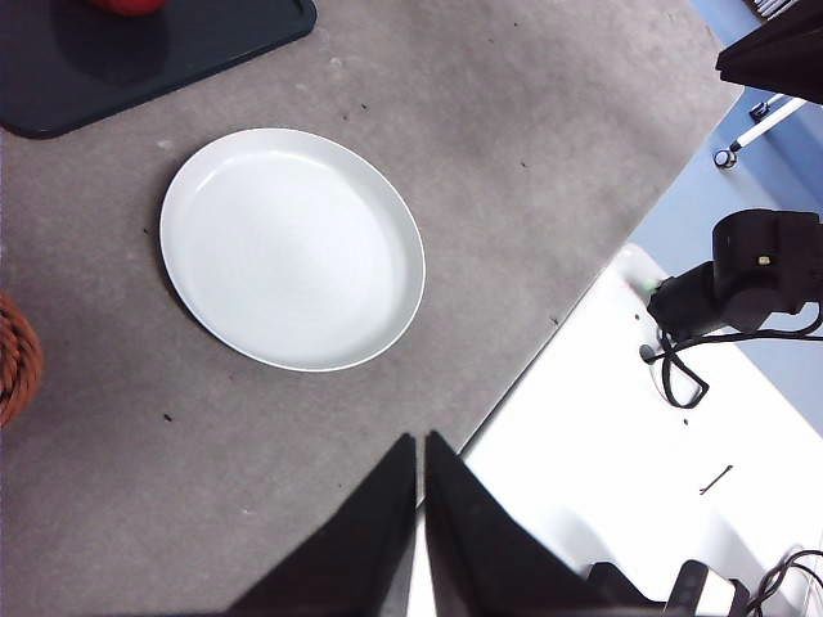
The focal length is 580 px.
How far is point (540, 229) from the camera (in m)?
0.553
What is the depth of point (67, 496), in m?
0.311
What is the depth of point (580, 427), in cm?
48.7
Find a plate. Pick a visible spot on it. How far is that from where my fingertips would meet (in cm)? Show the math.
Where the fingertips would meet: pixel (425, 449), depth ≈ 12.3 cm
Plate: pixel (292, 248), depth ≈ 42.0 cm
Ahead = object depth - fingertip depth = 42.0 - 12.3 = 29.7 cm
Right of the fingertips ≈ -9.4 cm
Down from the fingertips ≈ -7.3 cm
Total distance = √(ahead² + right² + down²) = √(29.7² + (-9.4)² + (-7.3)²) = 32.0 cm
